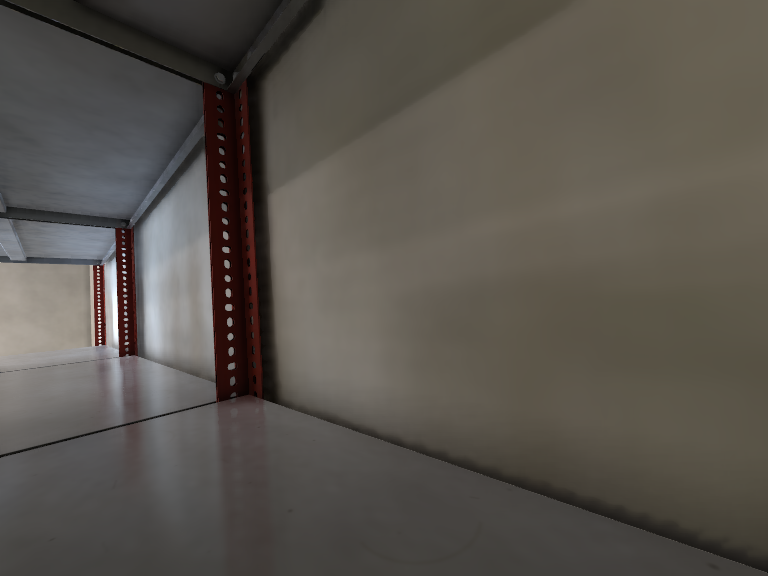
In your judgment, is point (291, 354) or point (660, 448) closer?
point (660, 448)

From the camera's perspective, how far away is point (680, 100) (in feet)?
0.489

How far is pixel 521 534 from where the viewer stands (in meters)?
0.148

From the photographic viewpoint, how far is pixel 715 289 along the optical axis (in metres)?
0.142

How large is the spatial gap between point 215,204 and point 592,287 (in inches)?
17.51

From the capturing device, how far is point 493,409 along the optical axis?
0.215 meters

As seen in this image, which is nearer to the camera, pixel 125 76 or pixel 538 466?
pixel 538 466

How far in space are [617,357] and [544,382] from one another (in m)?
0.041

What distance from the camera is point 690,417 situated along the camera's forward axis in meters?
0.148

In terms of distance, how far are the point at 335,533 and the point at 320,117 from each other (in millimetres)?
365

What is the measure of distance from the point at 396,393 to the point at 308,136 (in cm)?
29.6

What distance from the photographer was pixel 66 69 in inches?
17.21

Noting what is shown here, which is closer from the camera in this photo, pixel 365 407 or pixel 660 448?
pixel 660 448

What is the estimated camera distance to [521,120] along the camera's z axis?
0.200 meters

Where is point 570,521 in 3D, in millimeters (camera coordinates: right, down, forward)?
(90, 113, 154)

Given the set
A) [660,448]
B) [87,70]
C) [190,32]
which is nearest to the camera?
[660,448]

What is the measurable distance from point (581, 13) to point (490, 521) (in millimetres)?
274

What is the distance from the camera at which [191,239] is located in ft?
2.228

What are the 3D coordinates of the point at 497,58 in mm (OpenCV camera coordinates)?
(75, -151, 210)

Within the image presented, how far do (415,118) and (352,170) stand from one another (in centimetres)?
8.2

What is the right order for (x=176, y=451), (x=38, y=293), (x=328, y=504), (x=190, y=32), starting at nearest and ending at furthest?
(x=328, y=504) → (x=176, y=451) → (x=190, y=32) → (x=38, y=293)

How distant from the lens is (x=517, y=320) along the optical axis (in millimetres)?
203

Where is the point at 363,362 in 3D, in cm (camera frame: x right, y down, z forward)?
(-2.0, 7.1, 30.5)
